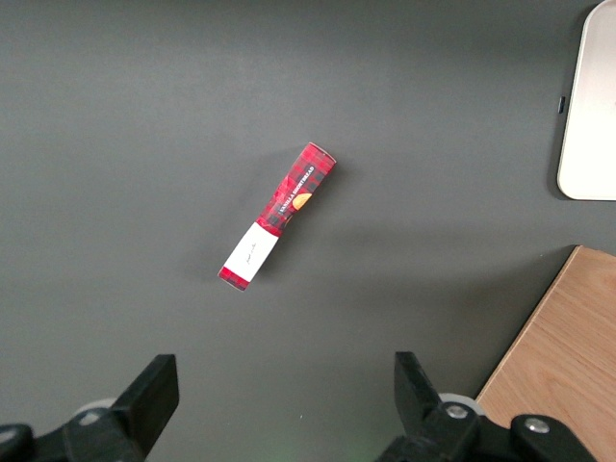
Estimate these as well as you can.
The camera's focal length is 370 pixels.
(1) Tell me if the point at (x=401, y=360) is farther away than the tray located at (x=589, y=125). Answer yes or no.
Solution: No.
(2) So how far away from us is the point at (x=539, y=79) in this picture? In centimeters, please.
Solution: The point at (x=539, y=79) sits about 51.6 centimeters away.
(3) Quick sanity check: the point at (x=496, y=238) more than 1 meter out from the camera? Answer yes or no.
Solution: No.
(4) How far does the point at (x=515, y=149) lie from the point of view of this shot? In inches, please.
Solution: The depth is 21.3 inches.
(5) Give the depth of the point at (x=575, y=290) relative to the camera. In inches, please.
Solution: I'd estimate 21.5 inches.
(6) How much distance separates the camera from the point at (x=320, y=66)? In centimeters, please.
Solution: About 50.9 centimeters.
